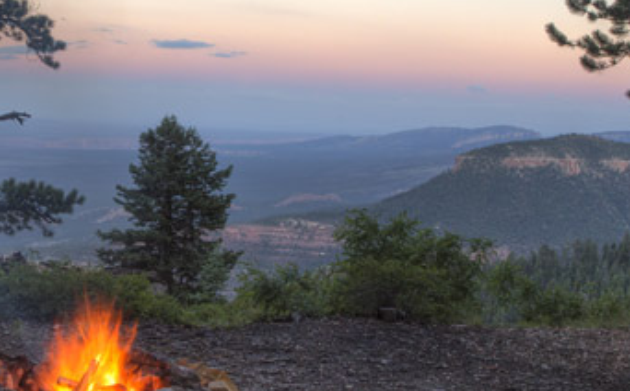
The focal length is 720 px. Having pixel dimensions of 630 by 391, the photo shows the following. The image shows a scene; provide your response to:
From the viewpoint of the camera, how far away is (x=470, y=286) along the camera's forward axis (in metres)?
9.24

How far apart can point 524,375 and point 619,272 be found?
4131 centimetres

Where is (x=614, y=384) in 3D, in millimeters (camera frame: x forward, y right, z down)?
(6437, 2348, 1518)

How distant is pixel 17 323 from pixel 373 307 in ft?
12.6

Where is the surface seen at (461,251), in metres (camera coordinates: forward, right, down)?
(9.49, 1.75, 0.69)

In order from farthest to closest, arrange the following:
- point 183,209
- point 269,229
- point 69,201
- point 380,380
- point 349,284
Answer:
point 269,229 > point 183,209 > point 69,201 > point 349,284 > point 380,380

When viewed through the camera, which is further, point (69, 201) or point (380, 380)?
point (69, 201)

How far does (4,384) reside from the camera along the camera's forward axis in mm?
4172

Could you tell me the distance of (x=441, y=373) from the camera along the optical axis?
21.3 ft

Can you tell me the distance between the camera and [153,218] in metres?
13.6

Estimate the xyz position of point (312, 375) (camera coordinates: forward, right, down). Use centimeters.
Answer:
(615, -5, 149)

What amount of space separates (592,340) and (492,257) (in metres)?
2.82

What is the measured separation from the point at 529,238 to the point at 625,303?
4154 cm

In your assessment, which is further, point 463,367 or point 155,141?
point 155,141

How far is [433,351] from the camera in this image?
7140 millimetres

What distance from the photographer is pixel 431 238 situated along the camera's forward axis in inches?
367

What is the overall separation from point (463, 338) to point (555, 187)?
51.5 metres

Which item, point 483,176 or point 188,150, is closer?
point 188,150

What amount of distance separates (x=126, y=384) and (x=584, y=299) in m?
8.53

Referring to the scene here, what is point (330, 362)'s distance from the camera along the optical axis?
653 centimetres

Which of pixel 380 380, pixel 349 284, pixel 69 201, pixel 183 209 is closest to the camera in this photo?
pixel 380 380

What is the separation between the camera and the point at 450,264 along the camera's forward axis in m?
9.32

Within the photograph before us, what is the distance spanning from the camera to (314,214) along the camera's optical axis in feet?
182
